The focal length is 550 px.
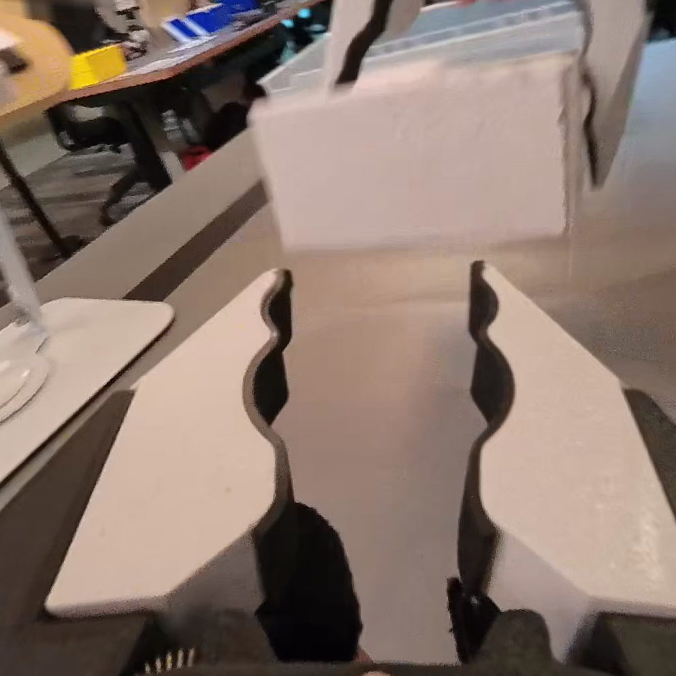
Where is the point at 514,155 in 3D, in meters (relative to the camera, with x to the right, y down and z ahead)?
(0.056, -0.057, 0.164)

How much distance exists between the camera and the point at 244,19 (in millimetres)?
2897

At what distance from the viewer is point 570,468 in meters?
0.076

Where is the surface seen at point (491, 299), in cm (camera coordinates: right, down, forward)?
(3.4, -0.9, 11.5)

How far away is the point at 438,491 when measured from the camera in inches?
8.72

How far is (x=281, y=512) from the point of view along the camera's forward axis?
74mm

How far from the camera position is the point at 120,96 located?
7.738 feet

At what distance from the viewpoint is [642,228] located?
12.77 inches

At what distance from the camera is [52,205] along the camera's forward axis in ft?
12.760

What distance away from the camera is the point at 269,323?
111 mm

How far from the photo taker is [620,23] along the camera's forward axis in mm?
192

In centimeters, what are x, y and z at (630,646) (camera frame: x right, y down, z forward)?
(3.1, 3.2, 5.5)

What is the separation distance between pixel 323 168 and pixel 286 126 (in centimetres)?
1.9
